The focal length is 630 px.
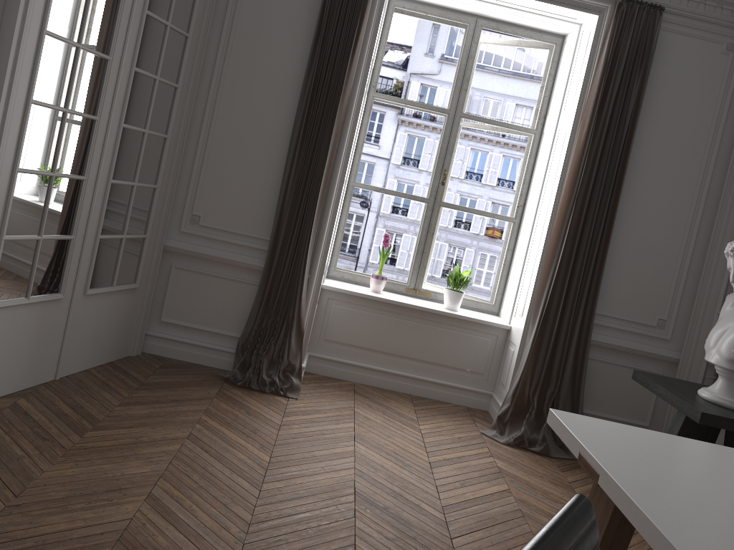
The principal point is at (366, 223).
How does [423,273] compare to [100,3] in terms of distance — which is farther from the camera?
[423,273]

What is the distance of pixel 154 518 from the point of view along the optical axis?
2.49 meters

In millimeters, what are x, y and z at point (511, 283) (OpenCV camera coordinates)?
(1147, 480, 5033)

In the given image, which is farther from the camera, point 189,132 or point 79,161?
point 189,132

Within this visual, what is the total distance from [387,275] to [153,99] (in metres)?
4.69

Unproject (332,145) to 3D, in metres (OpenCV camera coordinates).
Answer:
(-0.23, -0.53, 4.31)

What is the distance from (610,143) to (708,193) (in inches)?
33.6

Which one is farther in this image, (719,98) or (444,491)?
(719,98)

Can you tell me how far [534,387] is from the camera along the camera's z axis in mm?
4371

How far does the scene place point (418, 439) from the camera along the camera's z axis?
156 inches

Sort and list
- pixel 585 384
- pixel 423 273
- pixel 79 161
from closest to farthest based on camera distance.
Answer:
pixel 79 161, pixel 585 384, pixel 423 273

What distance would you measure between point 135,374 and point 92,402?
0.57 metres

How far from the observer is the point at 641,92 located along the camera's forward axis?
434 cm

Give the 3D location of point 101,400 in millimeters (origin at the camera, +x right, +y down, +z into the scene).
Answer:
(-1458, 973, 3478)

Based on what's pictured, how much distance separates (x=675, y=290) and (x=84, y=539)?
400 cm

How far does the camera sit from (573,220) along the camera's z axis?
4379mm

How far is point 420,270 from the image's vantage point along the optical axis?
5.16 metres

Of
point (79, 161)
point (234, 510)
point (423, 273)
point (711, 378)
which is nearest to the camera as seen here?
point (234, 510)

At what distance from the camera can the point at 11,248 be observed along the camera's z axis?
3087 millimetres

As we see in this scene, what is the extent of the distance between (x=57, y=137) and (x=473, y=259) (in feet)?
18.7

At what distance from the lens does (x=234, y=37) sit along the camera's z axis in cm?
438

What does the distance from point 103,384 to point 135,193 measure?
1.17m

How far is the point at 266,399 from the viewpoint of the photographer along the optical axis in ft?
13.4
